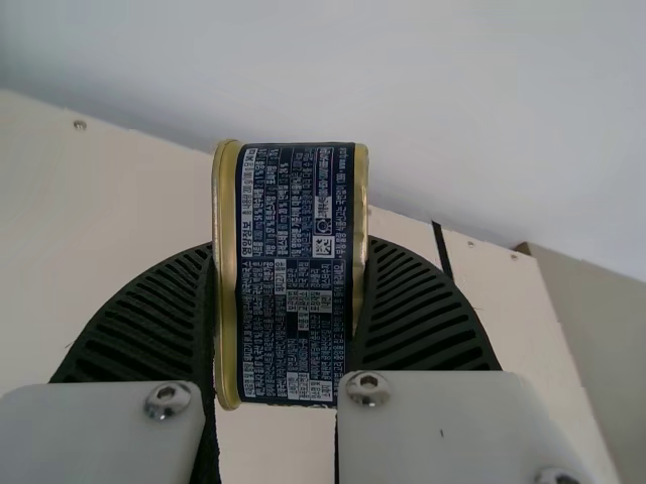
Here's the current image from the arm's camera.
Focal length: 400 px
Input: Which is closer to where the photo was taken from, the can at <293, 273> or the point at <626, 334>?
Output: The can at <293, 273>
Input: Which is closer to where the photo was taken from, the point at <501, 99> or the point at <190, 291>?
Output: The point at <190, 291>
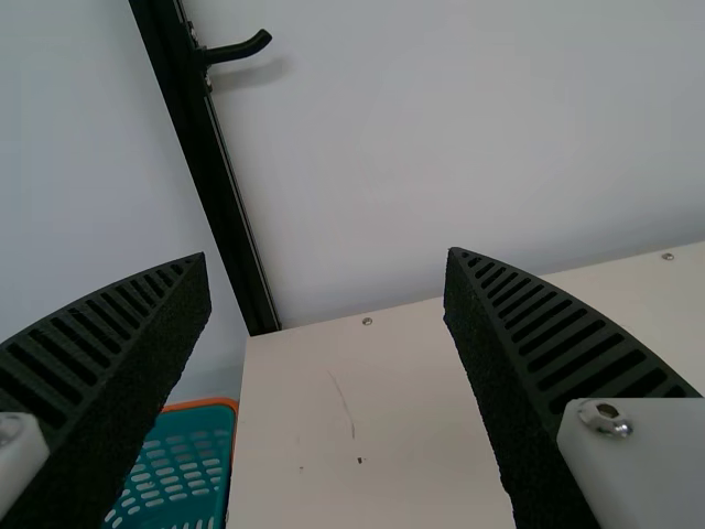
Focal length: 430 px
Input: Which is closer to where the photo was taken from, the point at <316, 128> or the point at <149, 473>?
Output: The point at <316, 128>
